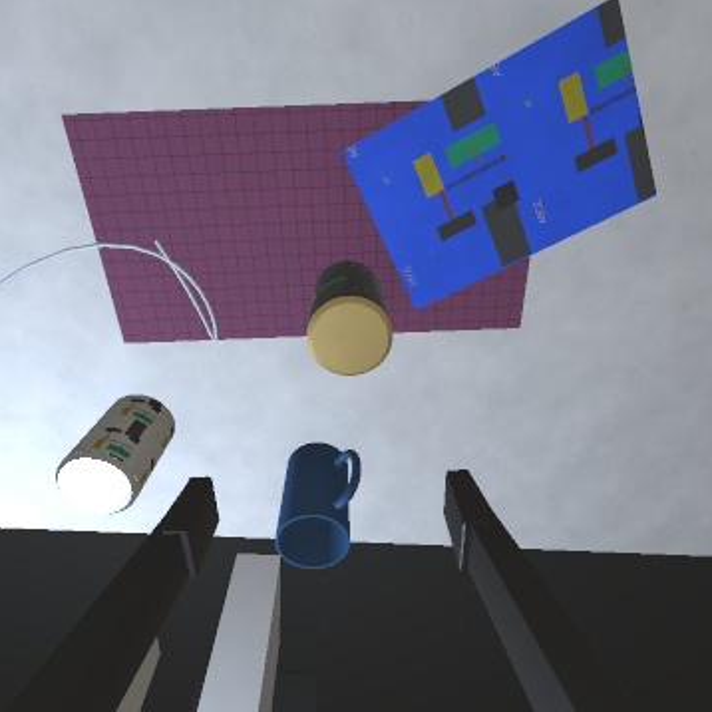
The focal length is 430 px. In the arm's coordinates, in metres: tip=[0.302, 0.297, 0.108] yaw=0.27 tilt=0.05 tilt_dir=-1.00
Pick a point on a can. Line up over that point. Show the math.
Can: at (349, 321)
Where the gripper would land: (335, 309)
Error right in the picture ≈ 0.010 m
Error up in the picture ≈ -0.009 m
Picture right, in the arm's axes = (cos(yaw), sin(yaw)) = (cos(0.27), sin(0.27)) = (0.964, 0.267)
Picture up, in the arm's axes = (-sin(yaw), cos(yaw)) = (-0.267, 0.964)
Move = error right × picture right + error up × picture up = 0.010 × (0.964, 0.267) + (-0.009) × (-0.267, 0.964) = (0.012, -0.006) m
Goal = tip + move = (0.302, 0.297) + (0.012, -0.006) = (0.314, 0.291) m
Distance to move = √(0.012² + (-0.006)²) = 0.013 m
Already lined up (within 0.02 m)? 0.013 < 0.02, so yes
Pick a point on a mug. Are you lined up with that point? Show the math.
Mug: at (317, 496)
Where the gripper would land: (335, 309)
Error right in the picture ≈ -0.028 m
Error up in the picture ≈ -0.209 m
Picture right, in the arm's axes = (cos(yaw), sin(yaw)) = (cos(0.27), sin(0.27)) = (0.964, 0.267)
Picture up, in the arm's axes = (-sin(yaw), cos(yaw)) = (-0.267, 0.964)
Move = error right × picture right + error up × picture up = -0.028 × (0.964, 0.267) + (-0.209) × (-0.267, 0.964) = (0.029, -0.209) m
Goal = tip + move = (0.302, 0.297) + (0.029, -0.209) = (0.331, 0.088) m
Distance to move = √(0.029² + (-0.209)²) = 0.211 m
Lined up (within 0.02 m)? 0.211 ≥ 0.02, so no
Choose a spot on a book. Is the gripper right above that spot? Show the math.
Book: at (510, 160)
Where the gripper would land: (335, 309)
Error right in the picture ≈ 0.148 m
Error up in the picture ≈ 0.094 m
Picture right, in the arm's axes = (cos(yaw), sin(yaw)) = (cos(0.27), sin(0.27)) = (0.964, 0.267)
Picture up, in the arm's axes = (-sin(yaw), cos(yaw)) = (-0.267, 0.964)
Move = error right × picture right + error up × picture up = 0.148 × (0.964, 0.267) + 0.094 × (-0.267, 0.964) = (0.118, 0.130) m
Goal = tip + move = (0.302, 0.297) + (0.118, 0.130) = (0.420, 0.427) m
Distance to move = √(0.118² + 0.130²) = 0.176 m
Lined up (within 0.02 m)? 0.176 ≥ 0.02, so no
